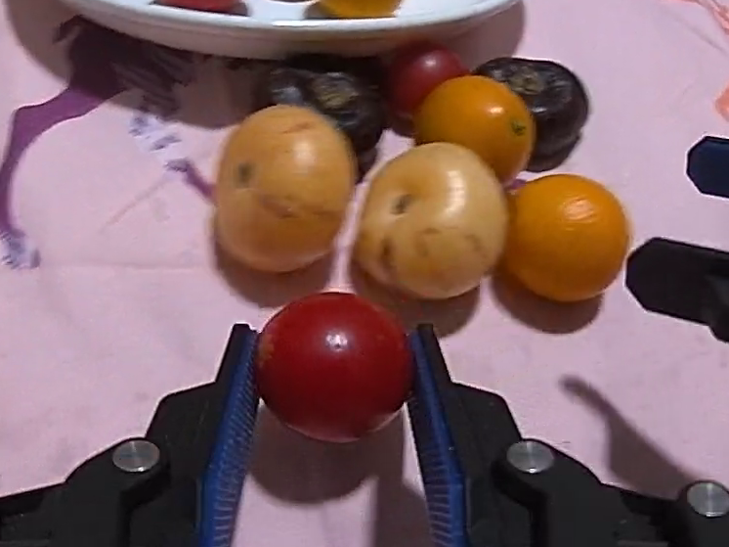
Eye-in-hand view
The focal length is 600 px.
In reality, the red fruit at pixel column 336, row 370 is 29 millimetres wide.
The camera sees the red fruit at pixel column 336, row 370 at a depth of 102 millimetres.
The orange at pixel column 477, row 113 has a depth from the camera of 167 millimetres.
